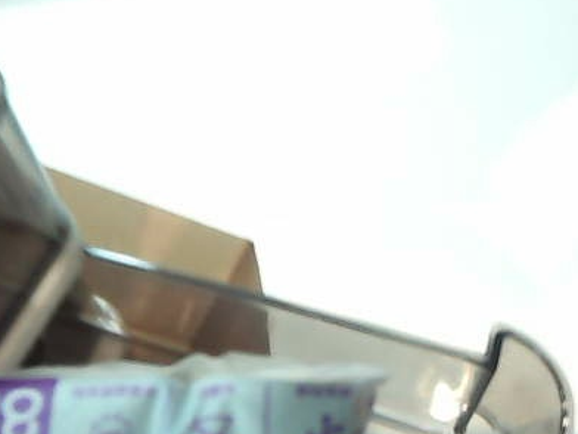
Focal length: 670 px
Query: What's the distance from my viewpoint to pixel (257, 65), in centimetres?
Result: Approximately 40.1 centimetres.
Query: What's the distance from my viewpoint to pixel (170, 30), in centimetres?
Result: Approximately 42.4 centimetres.
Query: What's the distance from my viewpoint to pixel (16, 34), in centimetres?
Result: Approximately 42.9 centimetres.
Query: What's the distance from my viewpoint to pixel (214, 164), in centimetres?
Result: Approximately 35.6 centimetres.
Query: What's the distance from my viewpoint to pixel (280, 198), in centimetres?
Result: Approximately 34.0 centimetres.
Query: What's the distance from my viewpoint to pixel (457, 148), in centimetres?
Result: Approximately 35.5 centimetres.
